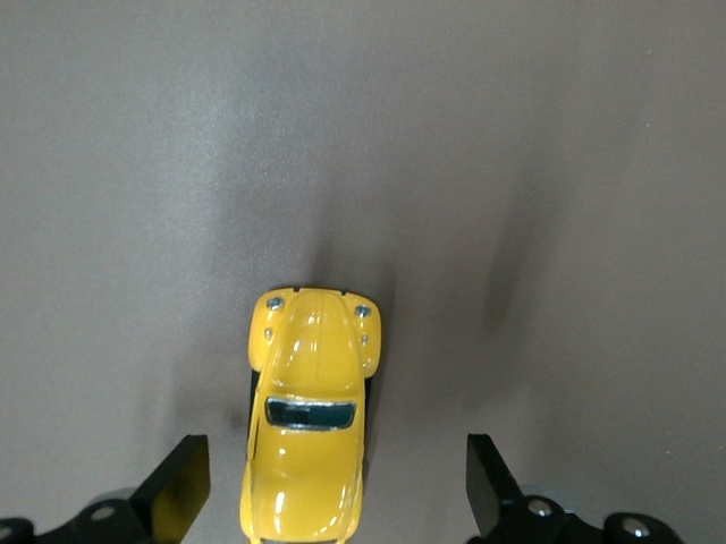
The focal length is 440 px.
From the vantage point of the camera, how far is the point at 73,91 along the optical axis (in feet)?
0.500

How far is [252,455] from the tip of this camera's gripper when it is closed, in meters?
0.032

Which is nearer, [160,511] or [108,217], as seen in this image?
[160,511]

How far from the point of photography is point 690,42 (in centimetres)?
17.4

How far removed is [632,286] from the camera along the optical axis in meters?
0.185

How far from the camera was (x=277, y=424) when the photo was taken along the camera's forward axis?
0.146 metres

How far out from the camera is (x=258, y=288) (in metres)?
0.169

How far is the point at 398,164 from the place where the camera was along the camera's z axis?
6.62 inches

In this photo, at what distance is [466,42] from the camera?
0.540ft

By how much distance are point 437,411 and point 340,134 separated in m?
0.119

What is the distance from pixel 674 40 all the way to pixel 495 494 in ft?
0.605

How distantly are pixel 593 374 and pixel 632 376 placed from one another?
0.018 meters

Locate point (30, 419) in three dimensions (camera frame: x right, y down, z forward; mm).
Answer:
(-128, 55, 166)

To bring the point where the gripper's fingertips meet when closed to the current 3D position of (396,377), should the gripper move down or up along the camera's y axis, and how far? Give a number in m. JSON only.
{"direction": "up", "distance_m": 0.021}

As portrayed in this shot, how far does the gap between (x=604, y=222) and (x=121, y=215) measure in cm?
18.8

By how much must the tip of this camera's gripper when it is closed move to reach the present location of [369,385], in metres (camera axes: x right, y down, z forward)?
(0.011, -0.018, 0.015)

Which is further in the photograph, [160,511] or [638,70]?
[638,70]

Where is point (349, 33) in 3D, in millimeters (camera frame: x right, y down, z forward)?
(-6, -89, 160)

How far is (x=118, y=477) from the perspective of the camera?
17.3 cm

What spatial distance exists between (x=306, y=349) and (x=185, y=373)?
55mm

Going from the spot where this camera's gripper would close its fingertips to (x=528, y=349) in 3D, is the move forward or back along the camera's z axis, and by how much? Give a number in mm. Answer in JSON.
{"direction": "forward", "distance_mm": 20}

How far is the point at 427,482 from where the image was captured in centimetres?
18.8

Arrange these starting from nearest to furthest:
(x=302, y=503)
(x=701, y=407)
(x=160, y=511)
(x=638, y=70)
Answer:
(x=160, y=511) < (x=302, y=503) < (x=638, y=70) < (x=701, y=407)

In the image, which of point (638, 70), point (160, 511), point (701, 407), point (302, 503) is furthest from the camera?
point (701, 407)

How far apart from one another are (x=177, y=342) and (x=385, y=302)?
8.2 cm

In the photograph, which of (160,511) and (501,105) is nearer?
(160,511)

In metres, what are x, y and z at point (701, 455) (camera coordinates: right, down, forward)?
(0.154, 0.082, 0.200)
